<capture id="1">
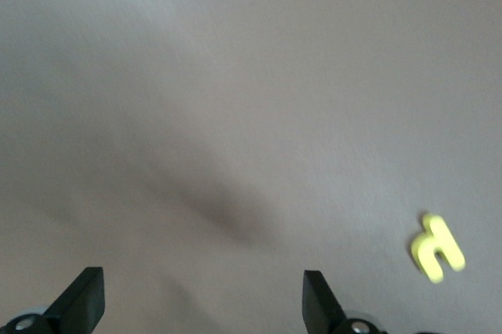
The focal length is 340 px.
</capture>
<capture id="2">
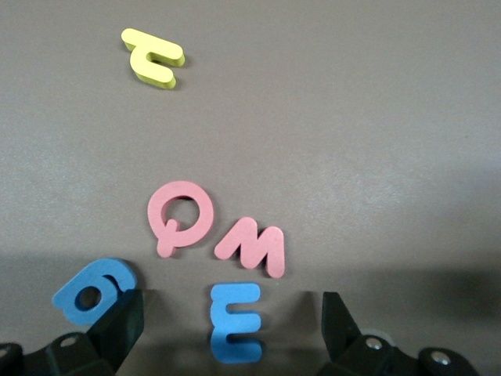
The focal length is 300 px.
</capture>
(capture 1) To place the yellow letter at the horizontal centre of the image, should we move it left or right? Left
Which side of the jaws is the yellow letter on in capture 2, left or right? Left
